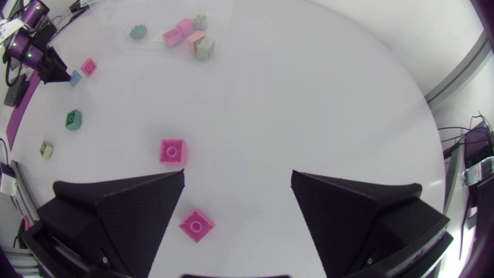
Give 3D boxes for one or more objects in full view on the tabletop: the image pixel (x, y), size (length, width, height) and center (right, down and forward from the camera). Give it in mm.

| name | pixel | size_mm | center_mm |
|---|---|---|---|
| pink toy block | [173, 152] | [34, 33, 22] | [-97, 21, 220] |

